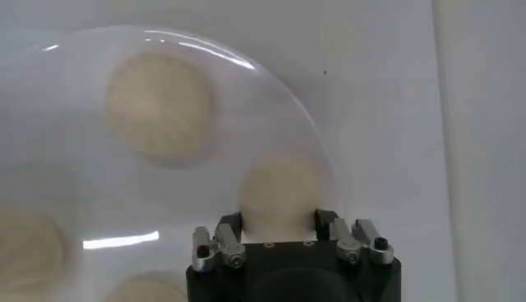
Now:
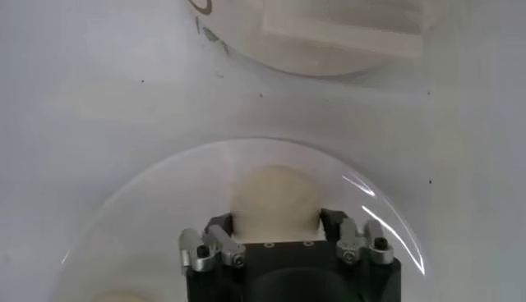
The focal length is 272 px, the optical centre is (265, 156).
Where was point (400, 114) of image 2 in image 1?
[295, 13]
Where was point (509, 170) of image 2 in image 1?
[396, 63]
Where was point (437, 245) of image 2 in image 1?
[338, 133]
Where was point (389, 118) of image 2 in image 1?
[284, 17]
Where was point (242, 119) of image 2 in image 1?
[125, 17]
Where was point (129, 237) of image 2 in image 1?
[3, 148]
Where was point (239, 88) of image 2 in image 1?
out of view
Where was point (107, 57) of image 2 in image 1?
out of view
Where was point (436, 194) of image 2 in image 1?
[334, 88]
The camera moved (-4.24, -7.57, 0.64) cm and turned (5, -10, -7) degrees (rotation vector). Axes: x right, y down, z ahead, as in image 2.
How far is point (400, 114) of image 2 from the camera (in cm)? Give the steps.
Same point in image 1: (295, 13)
Lens distortion: small
Without the rotation = (295, 13) rotated by (-5, 10, 7) degrees = (358, 45)
Parallax in y = 45 − 114 = -69 px
Pixels from centre = 45 − 156 = -111 px
Depth = (focal length × move down − pixels from centre × move ahead) ÷ parallax = (272 × (-7.57) − (-111) × 0.64) ÷ (-69) = (-2059.04 − (-71.04)) ÷ (-69) = -1988 ÷ (-69) = 28.8 cm
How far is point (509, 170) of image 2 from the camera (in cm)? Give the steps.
Same point in image 1: (396, 63)
Lens distortion: small
Without the rotation = (396, 63) rotated by (-5, 10, 7) degrees = (467, 101)
Parallax in y = 101 − 170 = -69 px
Pixels from centre = 101 − 156 = -55 px
Depth = (focal length × move down − pixels from centre × move ahead) ÷ parallax = (272 × (-7.57) − (-55) × 0.64) ÷ (-69) = (-2059.04 − (-35.2)) ÷ (-69) = -2023.84 ÷ (-69) = 29.3 cm
